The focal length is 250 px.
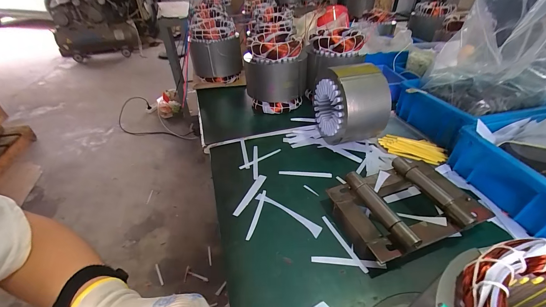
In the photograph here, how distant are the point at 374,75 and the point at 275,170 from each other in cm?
25.4

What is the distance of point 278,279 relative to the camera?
1.054 feet

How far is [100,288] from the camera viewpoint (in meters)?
0.224

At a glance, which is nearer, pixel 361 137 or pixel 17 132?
pixel 361 137

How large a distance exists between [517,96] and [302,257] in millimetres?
503

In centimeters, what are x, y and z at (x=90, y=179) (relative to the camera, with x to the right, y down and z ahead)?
(-120.1, 17.3, 162.2)

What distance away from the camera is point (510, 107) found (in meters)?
0.465

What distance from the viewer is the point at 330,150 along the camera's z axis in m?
0.514

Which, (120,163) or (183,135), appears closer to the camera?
(120,163)

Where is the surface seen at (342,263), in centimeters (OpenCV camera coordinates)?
(9.4, 14.8, 33.1)

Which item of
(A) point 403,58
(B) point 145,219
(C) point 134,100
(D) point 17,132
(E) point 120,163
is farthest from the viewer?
(C) point 134,100

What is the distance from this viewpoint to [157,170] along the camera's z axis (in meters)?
1.685

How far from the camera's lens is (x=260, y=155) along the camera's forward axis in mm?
504

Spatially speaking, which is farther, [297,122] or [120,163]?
[120,163]

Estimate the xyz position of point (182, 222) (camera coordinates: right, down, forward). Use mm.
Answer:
(-491, 378, 1342)

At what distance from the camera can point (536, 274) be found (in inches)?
6.61

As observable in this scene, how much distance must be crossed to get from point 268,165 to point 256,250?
0.176 m

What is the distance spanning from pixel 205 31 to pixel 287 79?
1.038 feet

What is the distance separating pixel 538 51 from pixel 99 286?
30.17 inches

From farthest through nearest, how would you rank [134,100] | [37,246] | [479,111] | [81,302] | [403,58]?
[134,100], [403,58], [479,111], [37,246], [81,302]

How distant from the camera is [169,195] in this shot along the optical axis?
150.2cm

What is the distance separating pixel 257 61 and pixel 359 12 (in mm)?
1273

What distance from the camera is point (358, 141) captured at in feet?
1.721
